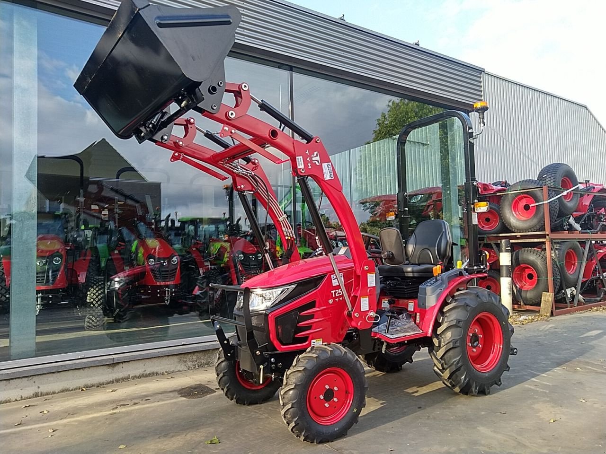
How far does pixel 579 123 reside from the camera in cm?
1581

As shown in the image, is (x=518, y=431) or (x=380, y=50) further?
(x=380, y=50)

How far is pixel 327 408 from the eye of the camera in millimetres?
3486

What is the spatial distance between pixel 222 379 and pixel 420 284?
2.09 metres

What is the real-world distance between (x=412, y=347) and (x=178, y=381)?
2600 millimetres

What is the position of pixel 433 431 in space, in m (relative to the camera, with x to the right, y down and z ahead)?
(1.00, 1.56, 3.59)

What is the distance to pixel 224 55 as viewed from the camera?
3.07m

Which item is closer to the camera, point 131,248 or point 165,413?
point 165,413

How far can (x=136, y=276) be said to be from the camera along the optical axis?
21.7 ft

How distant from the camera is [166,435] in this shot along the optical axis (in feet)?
12.1

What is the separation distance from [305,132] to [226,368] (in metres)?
2.15

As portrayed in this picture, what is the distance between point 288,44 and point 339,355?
202 inches

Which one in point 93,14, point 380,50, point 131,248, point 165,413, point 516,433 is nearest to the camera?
point 516,433

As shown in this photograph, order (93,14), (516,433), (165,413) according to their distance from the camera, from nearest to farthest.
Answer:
(516,433) → (165,413) → (93,14)

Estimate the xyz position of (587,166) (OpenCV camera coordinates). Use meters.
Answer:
(9.86, -2.11, 16.30)

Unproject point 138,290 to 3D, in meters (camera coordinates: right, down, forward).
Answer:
(-2.30, 0.89, 6.58)

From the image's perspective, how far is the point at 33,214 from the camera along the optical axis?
5305mm

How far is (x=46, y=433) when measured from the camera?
3.81 metres

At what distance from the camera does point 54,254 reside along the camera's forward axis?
18.9ft

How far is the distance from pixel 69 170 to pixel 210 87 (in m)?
3.67

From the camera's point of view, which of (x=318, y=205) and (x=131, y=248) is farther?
(x=131, y=248)

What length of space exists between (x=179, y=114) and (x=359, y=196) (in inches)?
220

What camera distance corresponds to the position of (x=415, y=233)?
16.5ft
